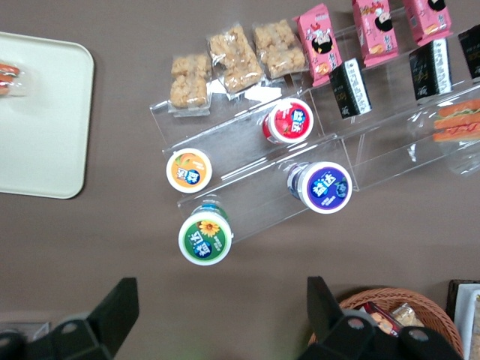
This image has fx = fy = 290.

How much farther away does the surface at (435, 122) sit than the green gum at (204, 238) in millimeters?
Approximately 87 mm
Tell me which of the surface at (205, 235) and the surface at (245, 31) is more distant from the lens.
The surface at (245, 31)
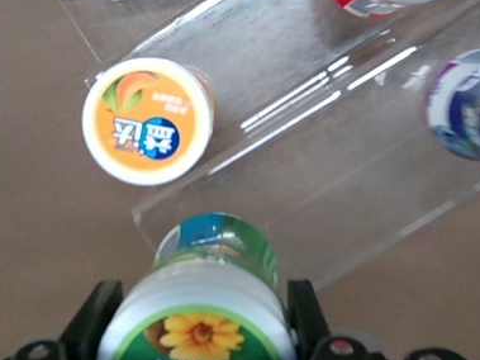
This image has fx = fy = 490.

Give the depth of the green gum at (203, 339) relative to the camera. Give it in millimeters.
Approximately 125 mm
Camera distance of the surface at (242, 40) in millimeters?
Approximately 359 mm
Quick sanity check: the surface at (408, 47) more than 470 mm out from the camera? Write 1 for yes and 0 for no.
0
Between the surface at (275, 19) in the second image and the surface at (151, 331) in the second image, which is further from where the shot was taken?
The surface at (275, 19) in the second image
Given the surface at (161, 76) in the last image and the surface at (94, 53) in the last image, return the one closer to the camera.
The surface at (161, 76) in the last image
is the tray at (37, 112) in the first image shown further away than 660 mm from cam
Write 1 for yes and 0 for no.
0
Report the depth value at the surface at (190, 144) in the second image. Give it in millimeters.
Approximately 208 mm
